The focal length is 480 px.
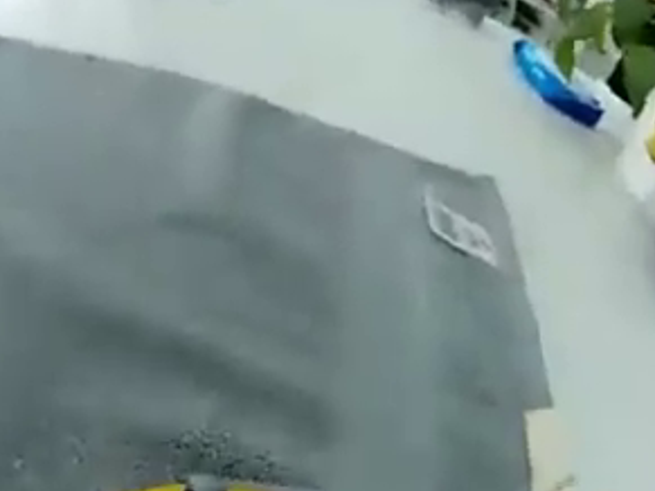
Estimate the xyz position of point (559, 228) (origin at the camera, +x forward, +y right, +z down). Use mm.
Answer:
(307, 165, -13)

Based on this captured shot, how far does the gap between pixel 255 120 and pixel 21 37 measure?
181 mm

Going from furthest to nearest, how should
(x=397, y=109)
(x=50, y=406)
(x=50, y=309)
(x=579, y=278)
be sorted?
(x=397, y=109) > (x=579, y=278) > (x=50, y=309) > (x=50, y=406)

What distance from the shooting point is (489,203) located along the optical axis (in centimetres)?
28.8

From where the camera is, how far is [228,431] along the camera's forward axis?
13.1 centimetres

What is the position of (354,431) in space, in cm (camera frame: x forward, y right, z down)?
(14.7, 1.1, 6.0)

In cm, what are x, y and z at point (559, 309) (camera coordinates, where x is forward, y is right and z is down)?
(23.9, 13.0, 3.2)

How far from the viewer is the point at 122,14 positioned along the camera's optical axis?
1.063 ft

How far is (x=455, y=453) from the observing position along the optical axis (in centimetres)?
15.5

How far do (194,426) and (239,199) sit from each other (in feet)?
0.354

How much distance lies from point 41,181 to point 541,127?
46.0 cm

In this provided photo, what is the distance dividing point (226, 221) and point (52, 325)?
84 mm

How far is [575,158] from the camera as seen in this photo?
1.429 feet

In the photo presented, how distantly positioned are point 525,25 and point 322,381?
3629mm

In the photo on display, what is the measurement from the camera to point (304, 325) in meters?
0.170

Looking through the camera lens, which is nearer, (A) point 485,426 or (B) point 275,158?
(A) point 485,426

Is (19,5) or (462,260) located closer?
(462,260)

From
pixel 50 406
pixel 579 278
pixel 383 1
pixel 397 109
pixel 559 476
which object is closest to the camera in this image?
pixel 50 406

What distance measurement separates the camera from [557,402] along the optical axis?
19.1cm

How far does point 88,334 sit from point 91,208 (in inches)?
2.39

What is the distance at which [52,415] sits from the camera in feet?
0.369

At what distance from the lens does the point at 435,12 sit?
70.7 cm

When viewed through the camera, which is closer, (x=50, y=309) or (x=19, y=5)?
(x=50, y=309)
